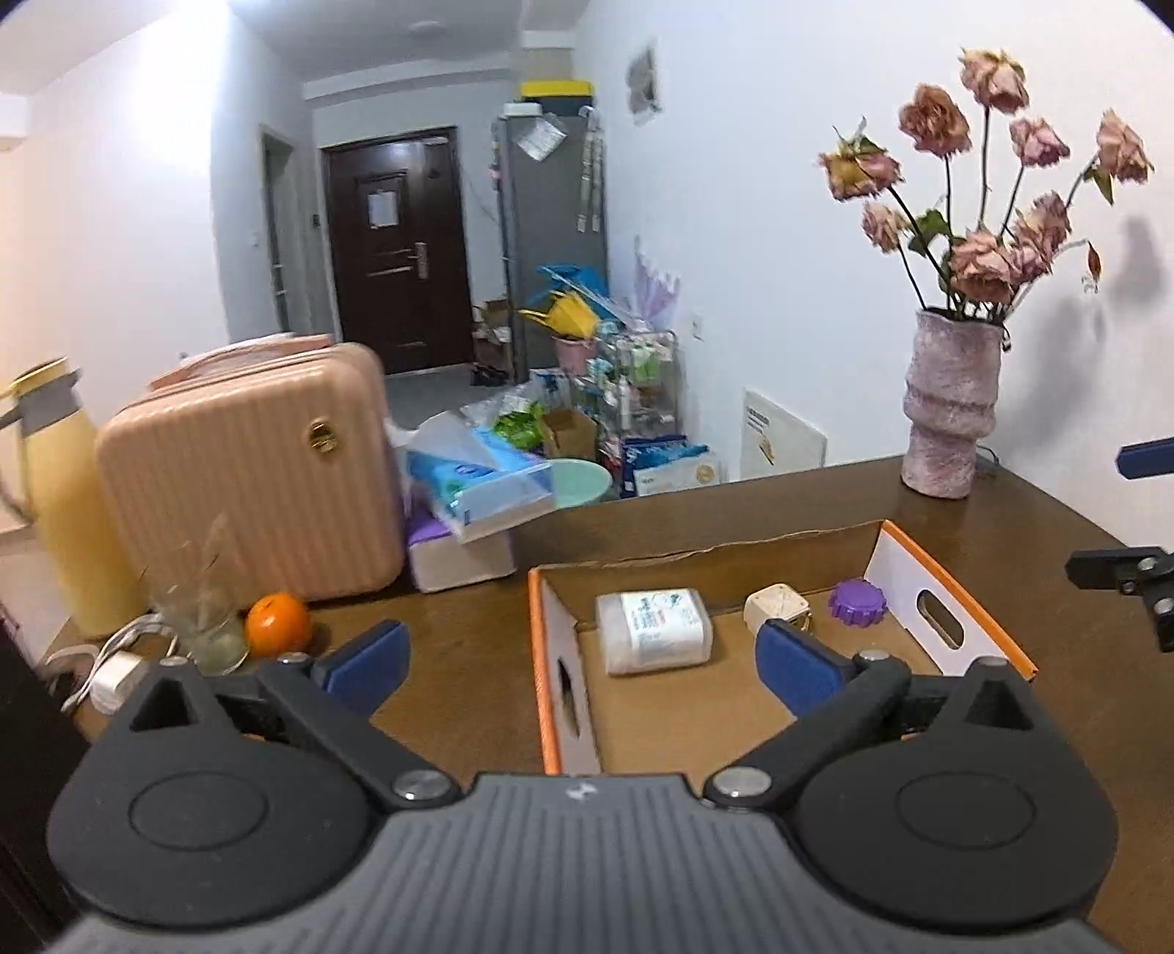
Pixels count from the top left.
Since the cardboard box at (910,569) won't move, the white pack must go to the right in the image to meet it.
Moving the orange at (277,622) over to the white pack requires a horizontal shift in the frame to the right.
